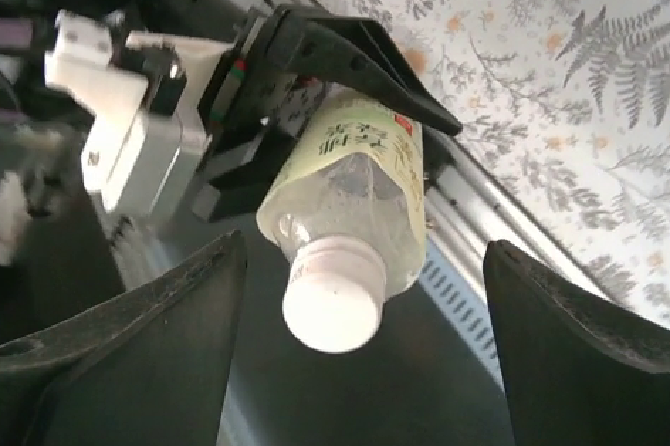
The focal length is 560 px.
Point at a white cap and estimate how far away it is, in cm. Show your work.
Location: (337, 277)
Edges: (323, 352), (347, 236)
Apparent size = √((347 - 323)² + (352 - 236)²) = 118 px
True size ≈ 3.6 cm
Distance from the camera = focal length · true size / apparent size = 560 · 3.6 / 118 = 17.1 cm
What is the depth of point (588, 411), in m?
0.08
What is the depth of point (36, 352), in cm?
7.1
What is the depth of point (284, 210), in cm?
20.3
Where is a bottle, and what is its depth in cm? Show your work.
Location: (341, 209)
Edges: (272, 184), (421, 267)
Apparent size = √((421 - 272)² + (267 - 184)²) = 171 px
True size ≈ 6.4 cm
Distance from the camera = focal length · true size / apparent size = 560 · 6.4 / 171 = 21.0 cm
